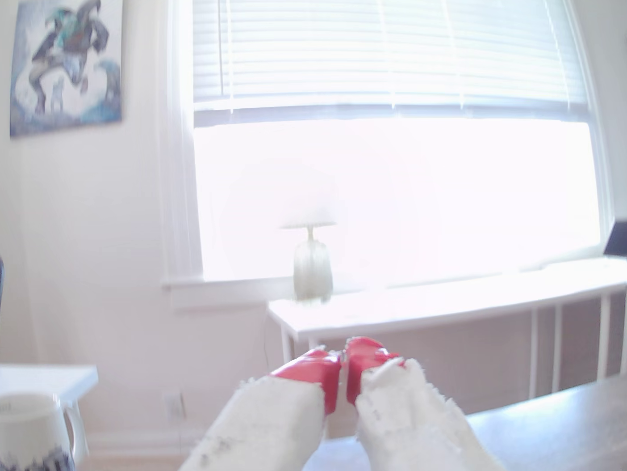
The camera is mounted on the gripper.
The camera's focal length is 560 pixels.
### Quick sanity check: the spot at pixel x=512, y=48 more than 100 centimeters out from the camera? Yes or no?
yes

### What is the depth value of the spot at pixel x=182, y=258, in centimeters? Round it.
approx. 187 centimeters

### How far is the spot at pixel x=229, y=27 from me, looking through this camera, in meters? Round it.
approx. 1.90 meters

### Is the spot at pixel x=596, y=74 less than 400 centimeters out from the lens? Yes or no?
yes

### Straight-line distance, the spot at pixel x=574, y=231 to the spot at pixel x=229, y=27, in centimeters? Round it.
approx. 164 centimeters

